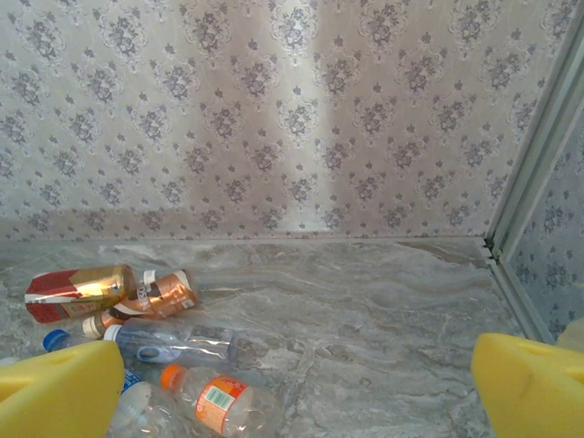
**Range to the metal frame post near 538,155? (in centimeters) Digits only.**
54.4

**Range to the spot at pixel 365,182? (in centimeters) Digits only.**
61.7

**Range to the spot at pixel 47,36? (in centimeters) Digits only.**
48.4

**Range to the spot at pixel 249,188? (in centimeters) Digits only.**
63.2

**Range to the spot at pixel 78,92? (in centimeters) Digits only.**
53.2

**Range to the spot at pixel 116,36? (in centimeters) Digits only.**
48.1

